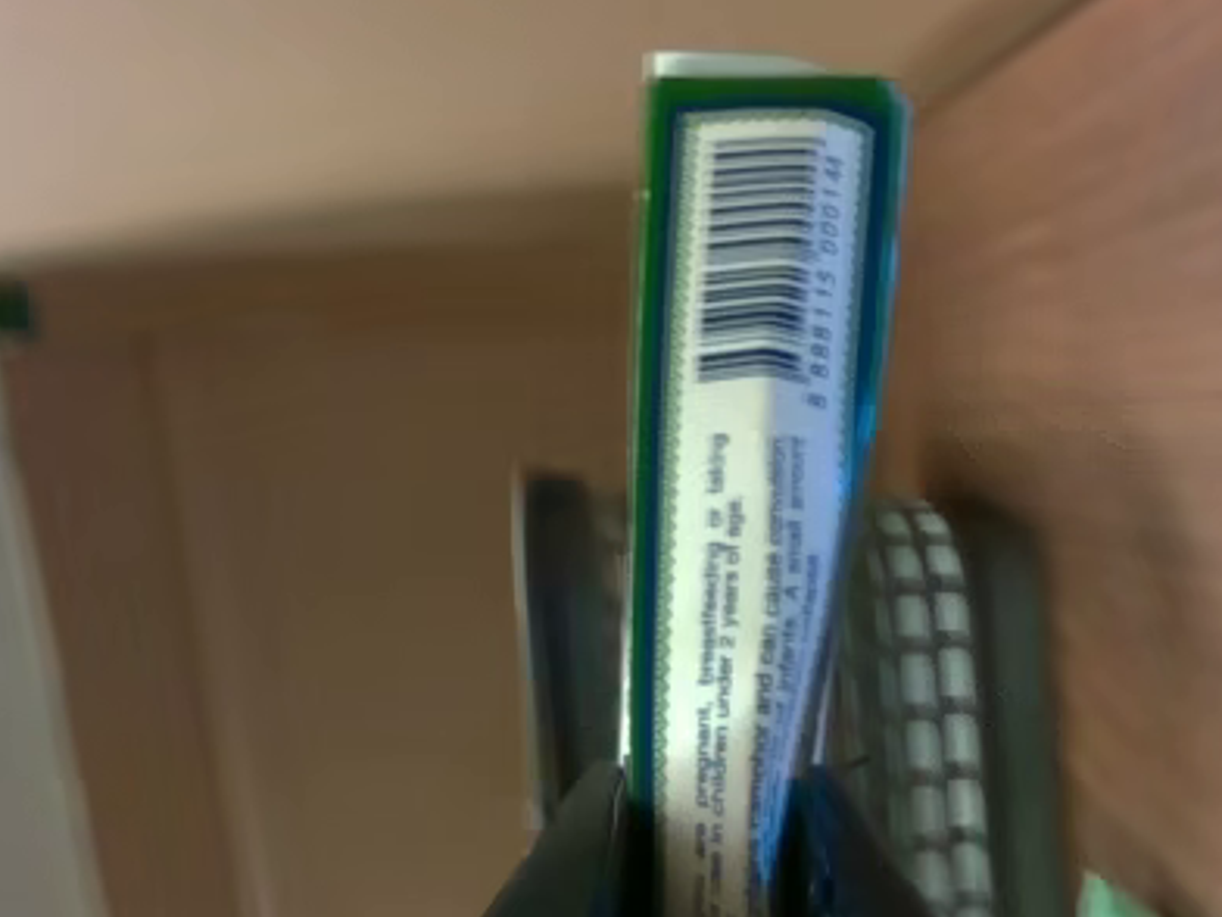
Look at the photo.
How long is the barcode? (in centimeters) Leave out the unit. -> 1.8
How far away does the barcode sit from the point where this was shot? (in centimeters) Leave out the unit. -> 7.7
